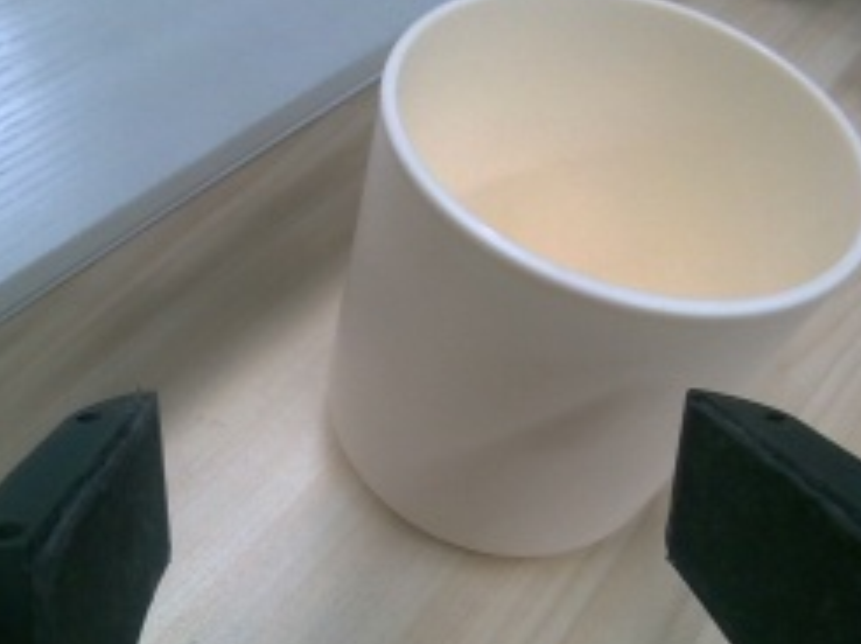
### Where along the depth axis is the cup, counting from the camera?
about 7.0 in

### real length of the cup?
about 4.4 in

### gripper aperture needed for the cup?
about 2.5 in

